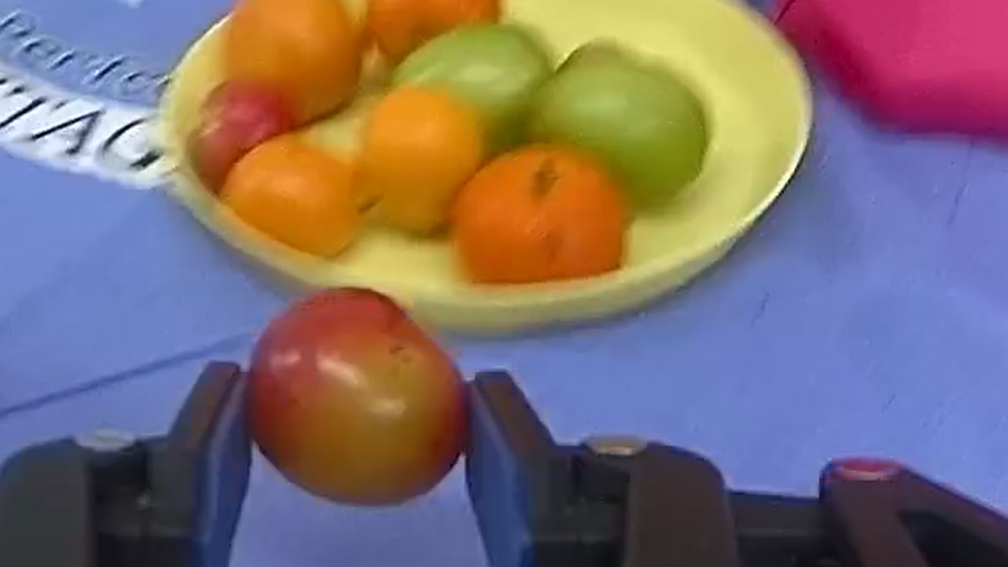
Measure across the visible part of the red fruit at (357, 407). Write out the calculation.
Actual size ≈ 2.8 cm
Opposite edges: (271, 321), (436, 485)
Size in pixels = √((436 − 271)² + (485 − 321)²) = 233 px
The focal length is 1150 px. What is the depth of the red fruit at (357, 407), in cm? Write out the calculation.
Distance from the camera = focal length × actual size ÷ size in pixels = 1150 × 2.8 ÷ 233 = 13.8 cm
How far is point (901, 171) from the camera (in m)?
0.300
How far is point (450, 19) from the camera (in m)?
0.331
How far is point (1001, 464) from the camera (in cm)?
20.7
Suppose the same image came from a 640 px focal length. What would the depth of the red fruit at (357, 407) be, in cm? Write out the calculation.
Distance from the camera = focal length × actual size ÷ size in pixels = 640 × 2.8 ÷ 233 = 7.7 cm
